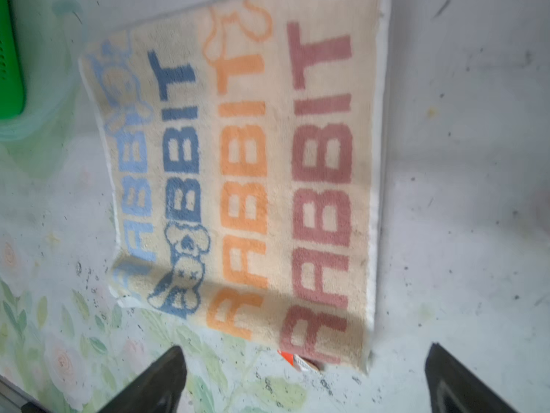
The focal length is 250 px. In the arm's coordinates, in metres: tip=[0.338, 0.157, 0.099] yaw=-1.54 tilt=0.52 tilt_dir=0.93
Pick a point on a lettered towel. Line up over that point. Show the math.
Lettered towel: at (236, 91)
Where the gripper would land: (350, 279)
Gap right in the image ≈ -0.087 m
Gap up in the image ≈ 0.122 m
Image right, in the arm's axes = (cos(yaw), sin(yaw)) = (cos(-1.54), sin(-1.54)) = (0.031, -1.000)
Image up, in the arm's axes = (-sin(yaw), cos(yaw)) = (1.000, 0.031)
Move = gap right * image right + gap up * image up = -0.087 * (0.031, -1.000) + 0.122 * (1.000, 0.031) = (0.119, 0.091) m
New position = tip + move = (0.338, 0.157) + (0.119, 0.091) = (0.457, 0.248) m
Distance to move = sqrt(0.119^2 + 0.091^2) = 0.150 m
Lined up before the move (within 0.02 m)? 0.150 >= 0.02, so no
